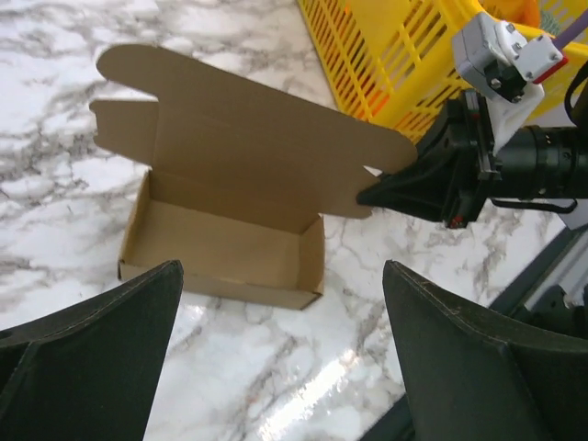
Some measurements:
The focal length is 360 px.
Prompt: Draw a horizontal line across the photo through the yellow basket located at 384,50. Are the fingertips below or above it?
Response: The fingertips appear below the yellow basket located at 384,50 in the photo.

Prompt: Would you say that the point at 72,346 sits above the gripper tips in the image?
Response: No.

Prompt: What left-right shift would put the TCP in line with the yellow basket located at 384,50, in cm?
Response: 10.9 cm to the right to line up with the yellow basket located at 384,50.

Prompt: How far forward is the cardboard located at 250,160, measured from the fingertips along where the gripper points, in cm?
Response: Looks like 15.7 cm.

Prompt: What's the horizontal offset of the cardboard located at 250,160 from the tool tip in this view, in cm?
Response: Close to 3.3 cm to the left.

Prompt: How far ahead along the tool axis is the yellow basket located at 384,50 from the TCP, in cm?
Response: Something like 34.1 cm.

